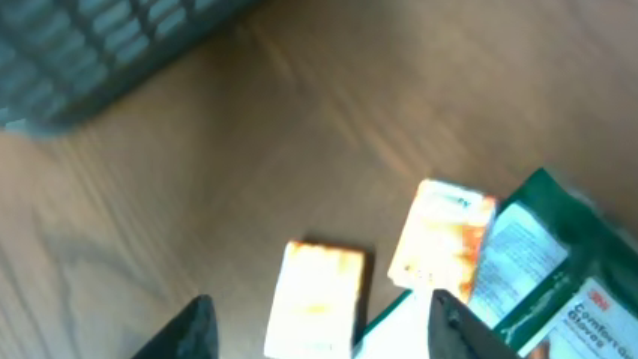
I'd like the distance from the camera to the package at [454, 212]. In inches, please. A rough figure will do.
About 13 in from the camera.
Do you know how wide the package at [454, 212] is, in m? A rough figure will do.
Close to 0.05 m.
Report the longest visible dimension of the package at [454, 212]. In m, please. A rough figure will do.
I'd put the package at [454, 212] at 0.07 m.
